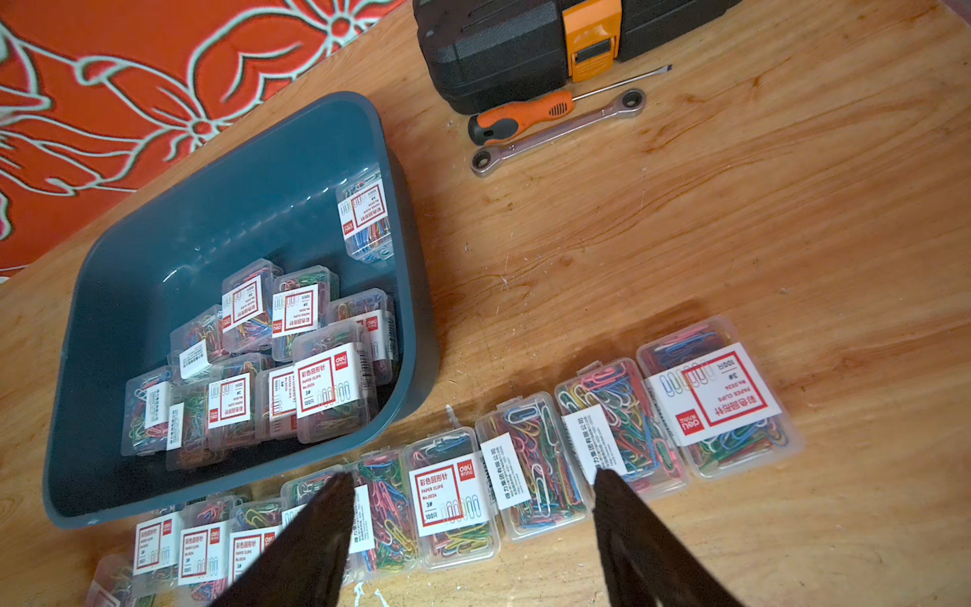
In the tool frame, the up-or-down offset from the tool line to the storage box near (x=236, y=210) is 0.7 centimetres up.
The gripper-frame move from the fingertips to the lone box near (x=364, y=210) is 9.6 centimetres left, 2.0 centimetres up and 22.4 centimetres forward.
The sideways and vertical offset from the gripper's axis to the black case near (x=499, y=47) is 1.5 centimetres right and 12.8 centimetres up.
The remaining forward travel before the fingers are even with the black case near (x=499, y=47) is 22.7 centimetres.
